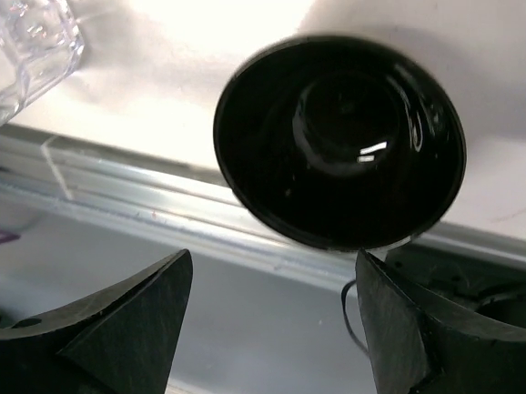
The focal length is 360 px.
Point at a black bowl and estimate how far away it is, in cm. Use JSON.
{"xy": [341, 146], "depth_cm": 20.4}
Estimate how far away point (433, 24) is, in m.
0.16
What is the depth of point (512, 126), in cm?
18.1
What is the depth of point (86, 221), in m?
0.37
